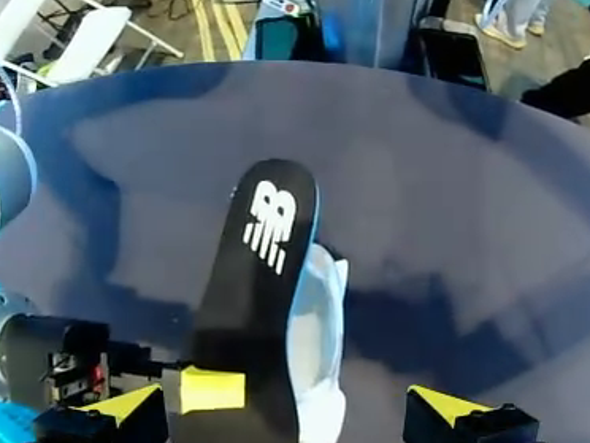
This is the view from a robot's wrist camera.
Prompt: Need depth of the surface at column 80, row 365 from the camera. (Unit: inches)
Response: 6.2 inches

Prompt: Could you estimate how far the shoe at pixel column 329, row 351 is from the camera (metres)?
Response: 0.299 metres

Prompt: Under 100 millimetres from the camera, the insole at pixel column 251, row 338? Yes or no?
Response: no

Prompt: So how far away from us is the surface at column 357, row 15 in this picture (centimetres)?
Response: 65.9 centimetres

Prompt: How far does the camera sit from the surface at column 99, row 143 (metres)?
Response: 0.500 metres

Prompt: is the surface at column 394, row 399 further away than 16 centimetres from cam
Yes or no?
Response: yes

